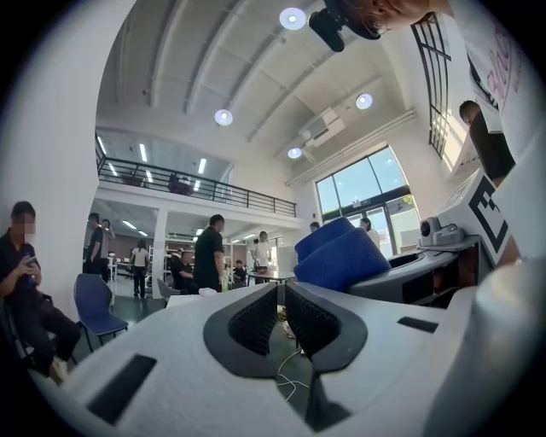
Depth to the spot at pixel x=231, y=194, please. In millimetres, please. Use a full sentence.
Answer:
Looking through the camera, the spot at pixel x=231, y=194 is about 4758 millimetres away.
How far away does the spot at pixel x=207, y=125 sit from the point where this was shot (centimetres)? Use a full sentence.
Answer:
Relative to the camera, the spot at pixel x=207, y=125 sits at a depth of 429.9 centimetres.
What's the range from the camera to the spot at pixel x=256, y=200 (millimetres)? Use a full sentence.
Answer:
Relative to the camera, the spot at pixel x=256, y=200 sits at a depth of 5217 millimetres.
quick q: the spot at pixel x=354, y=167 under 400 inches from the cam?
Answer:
yes
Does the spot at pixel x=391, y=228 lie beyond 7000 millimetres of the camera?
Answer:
no
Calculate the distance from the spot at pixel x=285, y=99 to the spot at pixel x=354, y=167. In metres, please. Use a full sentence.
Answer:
The distance of the spot at pixel x=285, y=99 from the spot at pixel x=354, y=167 is about 3.741 metres.
